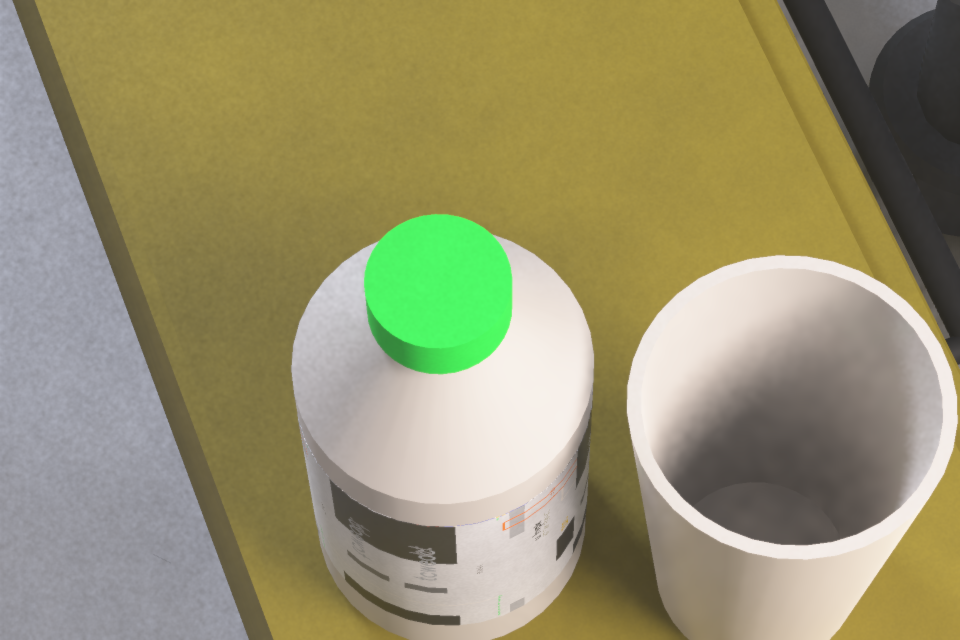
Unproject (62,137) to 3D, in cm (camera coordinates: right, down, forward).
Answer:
(-13.4, -5.8, 95.4)

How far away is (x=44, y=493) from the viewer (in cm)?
90.3

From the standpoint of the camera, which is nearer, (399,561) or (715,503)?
(399,561)

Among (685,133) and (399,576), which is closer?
(399,576)

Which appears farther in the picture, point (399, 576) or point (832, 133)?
point (832, 133)

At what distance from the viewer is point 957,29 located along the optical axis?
85.9 centimetres

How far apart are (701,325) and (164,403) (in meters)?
0.280

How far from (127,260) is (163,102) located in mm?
43

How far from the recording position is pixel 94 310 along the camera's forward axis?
928 millimetres

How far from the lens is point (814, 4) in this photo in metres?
0.871

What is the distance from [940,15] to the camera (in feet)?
2.850

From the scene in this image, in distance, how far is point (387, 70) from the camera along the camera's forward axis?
2.545ft

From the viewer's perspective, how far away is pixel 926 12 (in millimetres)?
933

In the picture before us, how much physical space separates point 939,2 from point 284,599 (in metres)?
0.286

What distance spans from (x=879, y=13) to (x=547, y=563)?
34.4 centimetres

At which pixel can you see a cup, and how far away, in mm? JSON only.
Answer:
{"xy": [783, 443], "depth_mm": 704}

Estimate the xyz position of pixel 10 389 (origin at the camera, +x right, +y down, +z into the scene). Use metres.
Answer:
(-0.144, 0.021, 0.917)

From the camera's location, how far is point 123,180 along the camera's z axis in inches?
30.05
